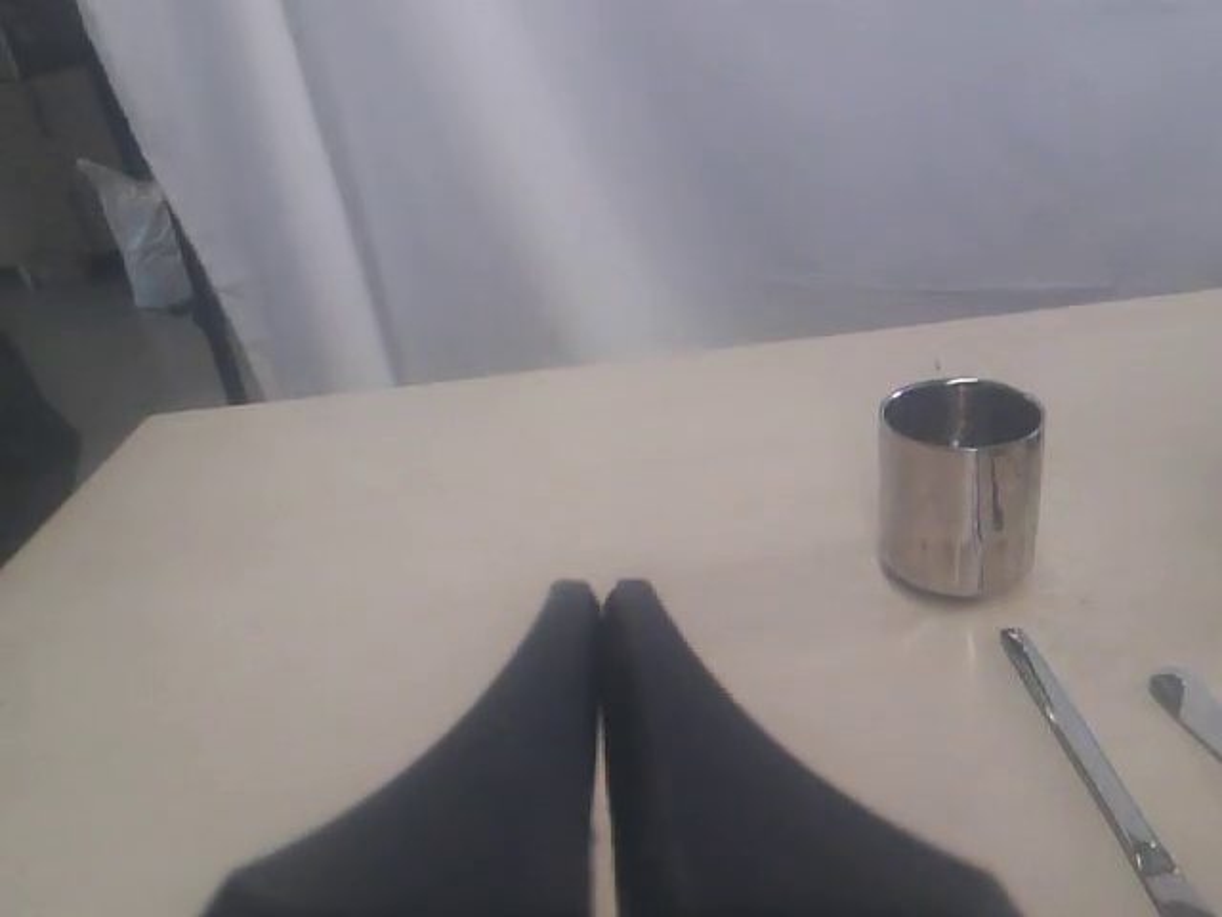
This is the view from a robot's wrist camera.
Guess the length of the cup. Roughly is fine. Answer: Approx. 98 mm
